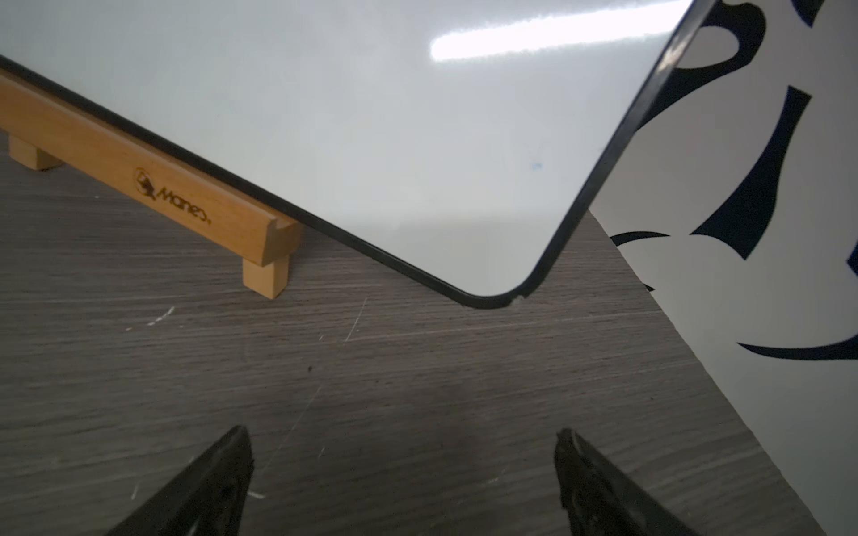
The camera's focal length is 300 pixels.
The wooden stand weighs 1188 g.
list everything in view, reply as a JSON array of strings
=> ["white glossy board with dark rim", "wooden stand", "dark wood-grain surface", "white panel with black shapes", "two dark gripper fingers"]
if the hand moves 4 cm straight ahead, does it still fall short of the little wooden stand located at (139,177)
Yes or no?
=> yes
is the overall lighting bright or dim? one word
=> Dim
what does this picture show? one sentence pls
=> A glossy white board with a dark rim leans on a wooden stand over a scratched dark wood-grain surface, with a black-and-white panel at the right and two dark gripper fingers at the bottom.
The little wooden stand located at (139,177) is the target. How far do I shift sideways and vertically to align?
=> left 11.9 cm / up 6.4 cm
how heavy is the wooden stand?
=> 1188 g
